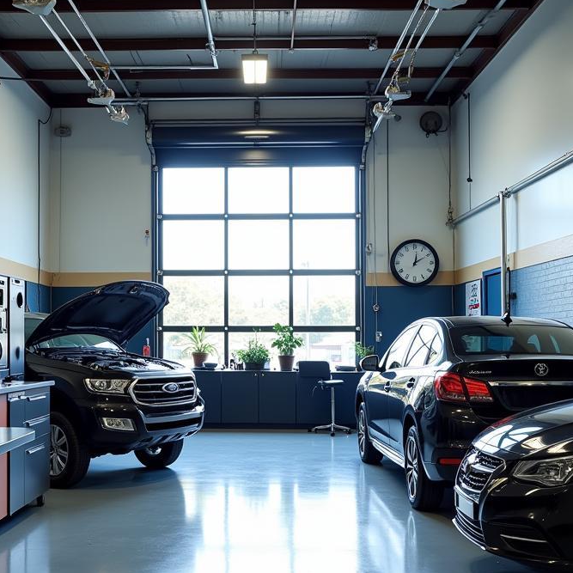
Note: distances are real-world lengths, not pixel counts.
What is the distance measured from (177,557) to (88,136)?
30.8 ft

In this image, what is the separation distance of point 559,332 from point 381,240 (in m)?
6.89

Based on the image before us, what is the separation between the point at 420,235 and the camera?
40.8ft

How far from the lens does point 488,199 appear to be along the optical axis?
1068 cm

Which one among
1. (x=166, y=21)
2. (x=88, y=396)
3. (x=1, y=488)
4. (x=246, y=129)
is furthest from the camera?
(x=246, y=129)

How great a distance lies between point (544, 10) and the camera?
8.82 metres

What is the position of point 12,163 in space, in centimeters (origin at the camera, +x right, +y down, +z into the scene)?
(-374, -167, 1026)

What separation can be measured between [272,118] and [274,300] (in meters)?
2.94

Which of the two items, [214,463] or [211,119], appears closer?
[214,463]

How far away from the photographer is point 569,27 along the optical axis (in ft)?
26.7

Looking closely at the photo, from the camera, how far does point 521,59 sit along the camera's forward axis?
377 inches

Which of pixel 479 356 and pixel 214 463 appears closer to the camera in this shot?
pixel 479 356

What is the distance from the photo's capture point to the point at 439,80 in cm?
1134

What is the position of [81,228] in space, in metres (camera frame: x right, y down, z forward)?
(-3.34, -0.95, 12.24)

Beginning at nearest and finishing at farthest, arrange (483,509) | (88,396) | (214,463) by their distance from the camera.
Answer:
1. (483,509)
2. (88,396)
3. (214,463)

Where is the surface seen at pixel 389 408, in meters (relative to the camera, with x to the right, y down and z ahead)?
(0.86, 1.03, 6.39)

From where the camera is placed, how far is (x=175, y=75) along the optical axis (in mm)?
11141

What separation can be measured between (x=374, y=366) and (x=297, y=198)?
596 cm

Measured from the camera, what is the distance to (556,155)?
335 inches

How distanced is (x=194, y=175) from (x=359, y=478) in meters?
6.86

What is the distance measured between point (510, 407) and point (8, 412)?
338 cm

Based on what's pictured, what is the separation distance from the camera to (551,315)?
28.1 ft

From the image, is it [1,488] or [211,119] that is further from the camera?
[211,119]
